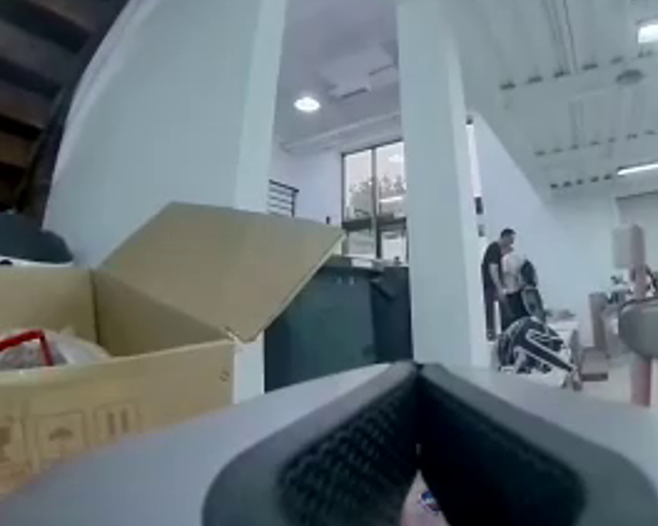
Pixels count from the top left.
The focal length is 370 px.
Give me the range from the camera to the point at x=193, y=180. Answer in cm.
94 cm
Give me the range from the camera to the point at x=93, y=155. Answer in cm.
150 cm
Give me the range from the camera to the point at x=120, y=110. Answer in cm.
138 cm
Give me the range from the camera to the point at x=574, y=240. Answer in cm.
458 cm
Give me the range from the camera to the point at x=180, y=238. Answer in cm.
79 cm
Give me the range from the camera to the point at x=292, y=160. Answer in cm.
806 cm
